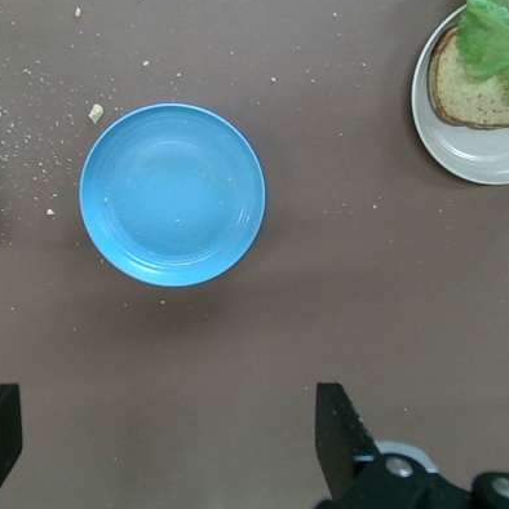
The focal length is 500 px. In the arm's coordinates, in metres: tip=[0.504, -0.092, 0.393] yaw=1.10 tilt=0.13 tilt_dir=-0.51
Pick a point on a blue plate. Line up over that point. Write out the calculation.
Blue plate: at (173, 198)
Going straight down, the gripper lands at: (194, 184)
Error right in the picture ≈ -0.023 m
Error up in the picture ≈ -0.015 m
Picture right, in the arm's axes = (cos(yaw), sin(yaw)) = (cos(1.10), sin(1.10)) = (0.454, 0.891)
Picture up, in the arm's axes = (-sin(yaw), cos(yaw)) = (-0.891, 0.454)
Move = error right × picture right + error up × picture up = -0.023 × (0.454, 0.891) + (-0.015) × (-0.891, 0.454) = (0.003, -0.027) m
Goal = tip + move = (0.504, -0.092) + (0.003, -0.027) = (0.507, -0.119) m
Length of the move = √(0.003² + (-0.027)²) = 0.027 m
Already lined up (within 0.02 m)? 0.027 ≥ 0.02, so no
